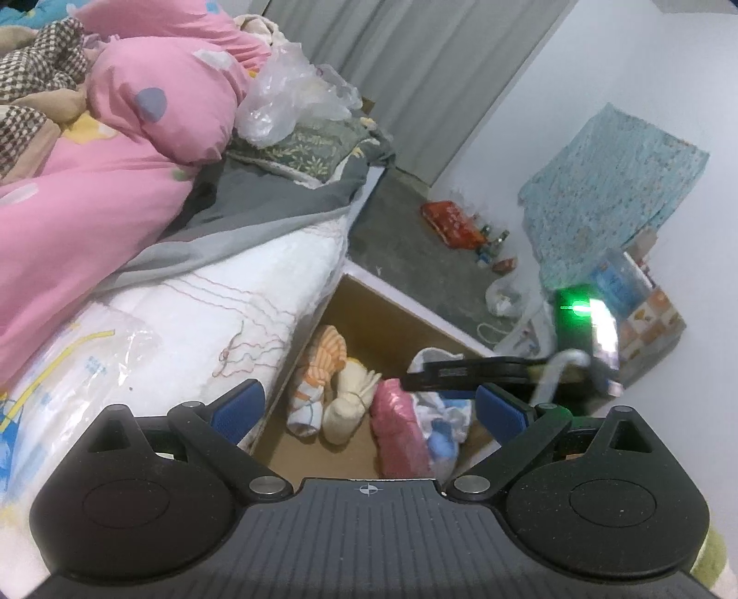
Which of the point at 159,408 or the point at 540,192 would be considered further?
the point at 540,192

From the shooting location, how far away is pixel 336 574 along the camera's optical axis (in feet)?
0.130

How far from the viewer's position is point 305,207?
1.550 feet

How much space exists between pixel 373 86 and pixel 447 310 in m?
1.865

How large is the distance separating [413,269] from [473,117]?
155.6cm

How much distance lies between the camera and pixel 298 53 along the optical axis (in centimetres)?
48.5

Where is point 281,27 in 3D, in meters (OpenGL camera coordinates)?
(-0.700, 2.174, -2.007)

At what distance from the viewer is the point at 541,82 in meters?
1.834

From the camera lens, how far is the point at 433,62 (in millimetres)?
2095

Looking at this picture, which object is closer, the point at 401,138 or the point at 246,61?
the point at 246,61

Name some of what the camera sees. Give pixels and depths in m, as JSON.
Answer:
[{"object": "cream sock", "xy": [351, 396], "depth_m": 0.333}, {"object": "bed", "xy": [222, 295], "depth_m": 0.306}, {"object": "orange-striped sock", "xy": [323, 355], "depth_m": 0.356}, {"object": "pink quilt", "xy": [106, 152], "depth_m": 0.274}, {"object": "red packet", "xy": [452, 221], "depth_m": 2.059}, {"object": "cardboard box", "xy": [392, 318], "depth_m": 0.376}]

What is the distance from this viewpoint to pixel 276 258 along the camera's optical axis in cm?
37.8

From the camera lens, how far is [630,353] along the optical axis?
0.898 metres

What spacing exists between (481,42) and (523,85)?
18.86 inches

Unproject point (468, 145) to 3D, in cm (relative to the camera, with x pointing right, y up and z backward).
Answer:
(72.8, 118.1, -231.6)

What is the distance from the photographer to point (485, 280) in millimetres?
1986

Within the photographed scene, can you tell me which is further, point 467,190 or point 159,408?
point 467,190

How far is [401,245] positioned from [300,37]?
193.0 cm
